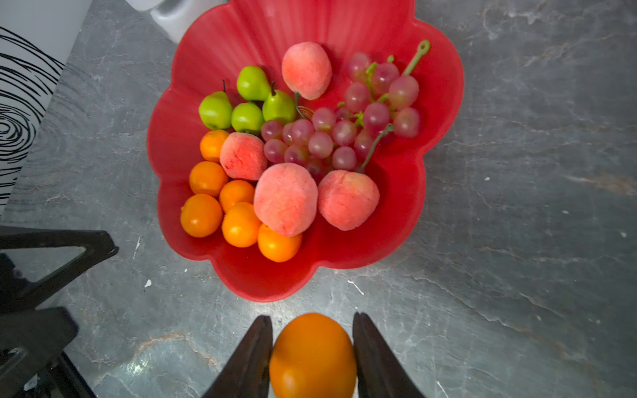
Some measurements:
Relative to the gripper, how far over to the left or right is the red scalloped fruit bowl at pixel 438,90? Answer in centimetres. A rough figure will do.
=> 8 cm right
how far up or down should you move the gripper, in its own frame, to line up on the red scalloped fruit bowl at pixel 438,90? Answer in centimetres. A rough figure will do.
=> 8 cm up
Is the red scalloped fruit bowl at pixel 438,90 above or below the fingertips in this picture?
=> above
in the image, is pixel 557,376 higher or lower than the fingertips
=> lower
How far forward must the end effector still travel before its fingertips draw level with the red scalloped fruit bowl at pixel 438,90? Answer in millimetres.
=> 91 mm
